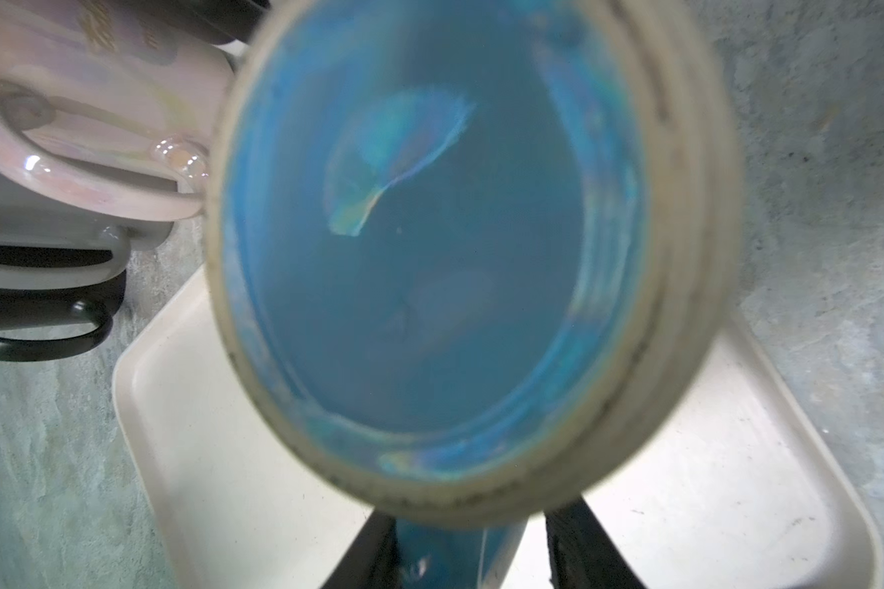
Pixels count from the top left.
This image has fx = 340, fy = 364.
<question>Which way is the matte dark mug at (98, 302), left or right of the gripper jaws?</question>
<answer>left</answer>
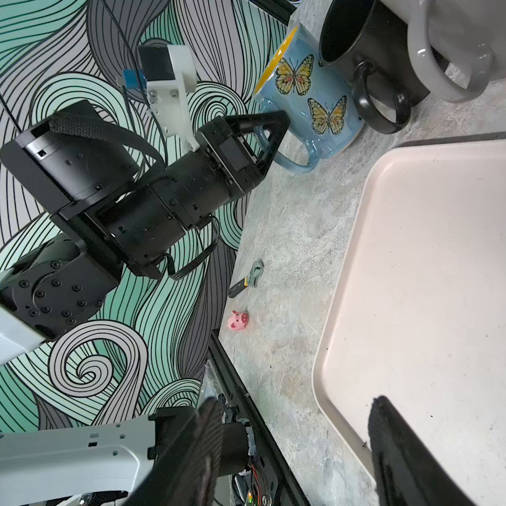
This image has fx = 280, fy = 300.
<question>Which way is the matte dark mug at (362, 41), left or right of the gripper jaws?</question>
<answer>right</answer>
